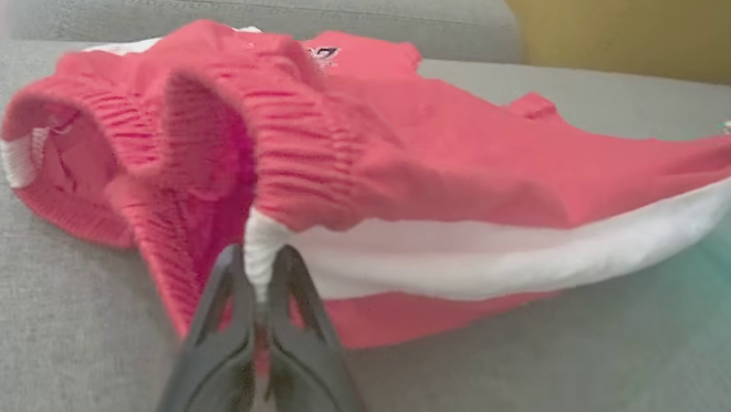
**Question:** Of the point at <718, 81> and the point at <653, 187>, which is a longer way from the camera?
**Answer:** point at <718, 81>

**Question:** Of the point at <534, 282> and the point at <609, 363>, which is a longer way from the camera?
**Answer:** point at <609, 363>

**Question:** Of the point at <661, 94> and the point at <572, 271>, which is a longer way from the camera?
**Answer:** point at <661, 94>

